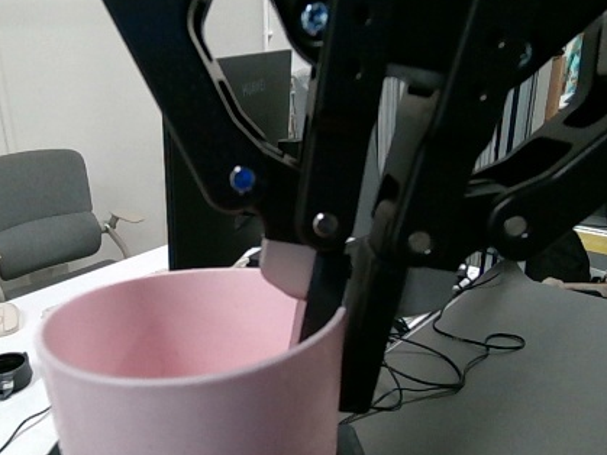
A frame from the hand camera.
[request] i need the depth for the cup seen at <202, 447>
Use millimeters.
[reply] around 91 millimeters
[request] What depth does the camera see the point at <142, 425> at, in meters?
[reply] around 0.090 meters
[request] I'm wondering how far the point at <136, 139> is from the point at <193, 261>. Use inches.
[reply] around 74.7 inches
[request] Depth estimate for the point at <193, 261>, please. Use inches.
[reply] around 30.3 inches
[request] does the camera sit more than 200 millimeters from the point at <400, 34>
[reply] no
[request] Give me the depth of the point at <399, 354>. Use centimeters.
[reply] around 90.5 centimeters
